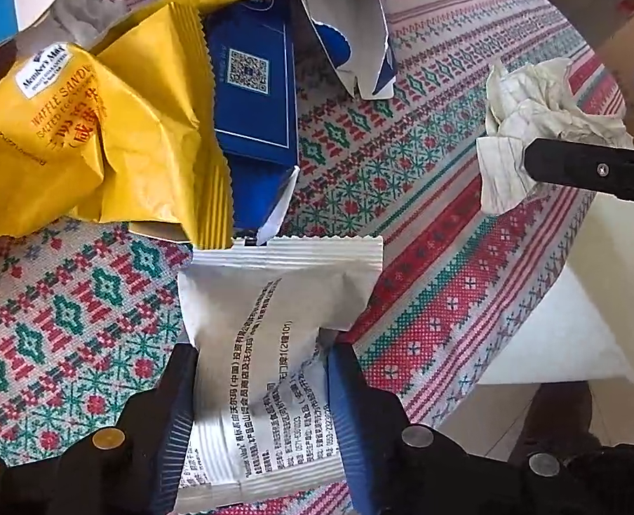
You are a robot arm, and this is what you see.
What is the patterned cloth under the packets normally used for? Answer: Covering a table
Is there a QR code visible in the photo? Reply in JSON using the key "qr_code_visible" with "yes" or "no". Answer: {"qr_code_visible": "yes"}
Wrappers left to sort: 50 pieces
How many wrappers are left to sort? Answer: There are 50 pieces left to sort.
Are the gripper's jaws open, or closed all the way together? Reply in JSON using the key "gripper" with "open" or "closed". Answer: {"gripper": "open"}
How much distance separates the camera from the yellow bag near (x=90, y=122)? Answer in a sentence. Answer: It's roughly 111 mm from the lens.
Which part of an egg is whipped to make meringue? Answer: The egg white
